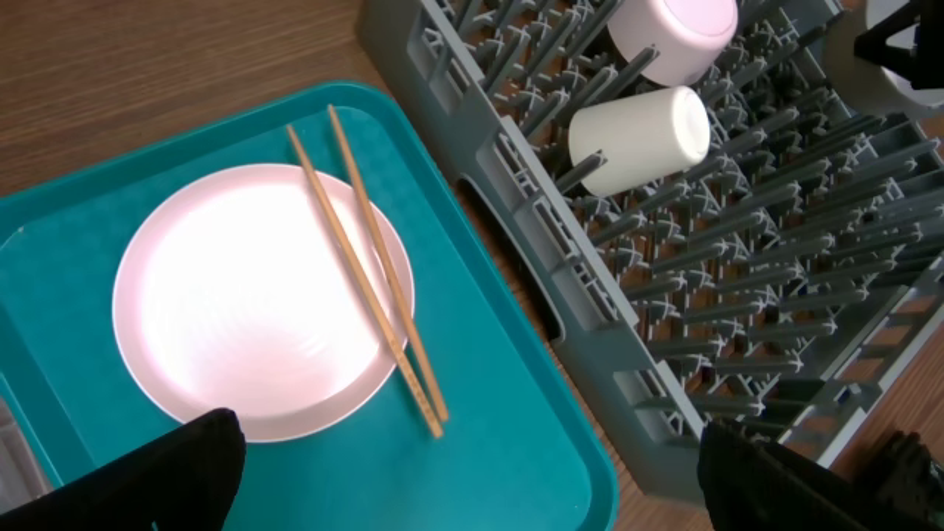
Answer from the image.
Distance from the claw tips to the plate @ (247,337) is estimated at 27 centimetres.
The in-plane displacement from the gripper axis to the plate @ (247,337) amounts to 15 centimetres left and 11 centimetres down.
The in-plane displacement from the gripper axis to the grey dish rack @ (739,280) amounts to 24 centimetres right and 13 centimetres down.
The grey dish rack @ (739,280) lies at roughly 43 centimetres from the camera.
